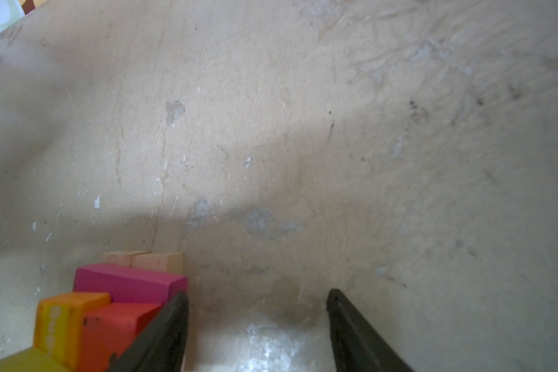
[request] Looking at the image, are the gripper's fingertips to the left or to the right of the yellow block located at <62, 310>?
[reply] right
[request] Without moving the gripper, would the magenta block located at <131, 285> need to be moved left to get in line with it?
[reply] No
